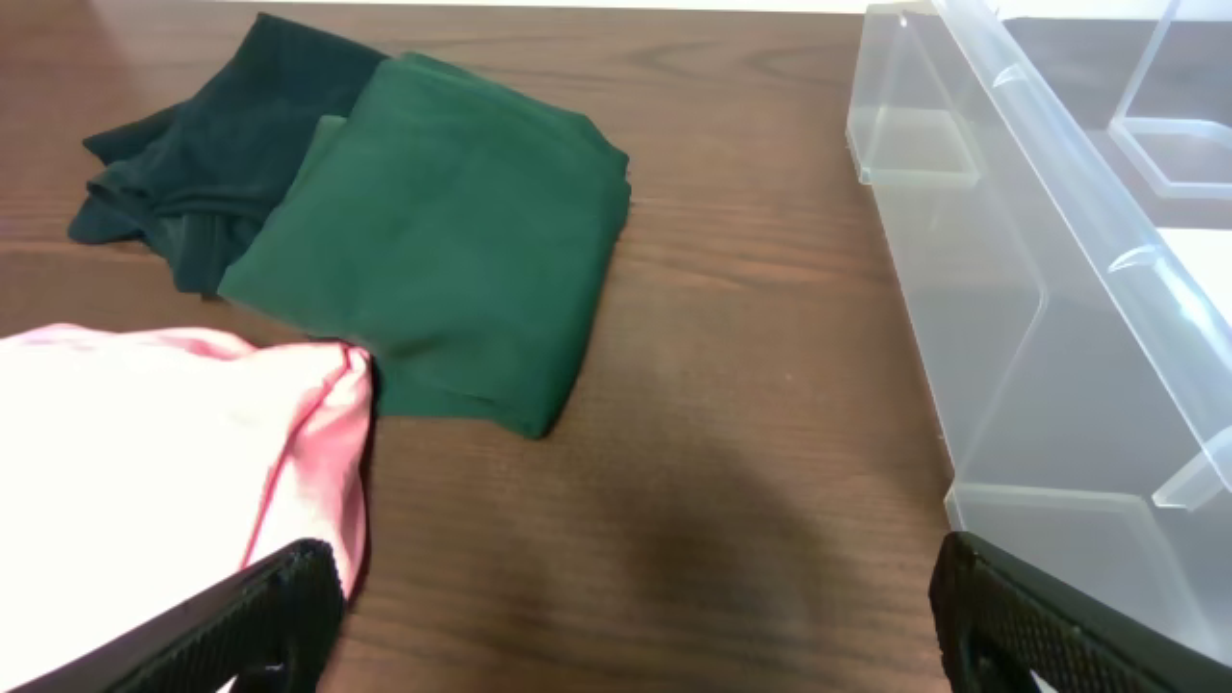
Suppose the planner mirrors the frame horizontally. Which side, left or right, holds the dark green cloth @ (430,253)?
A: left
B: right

B: right

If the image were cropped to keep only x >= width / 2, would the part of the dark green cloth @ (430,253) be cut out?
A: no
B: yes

B: yes

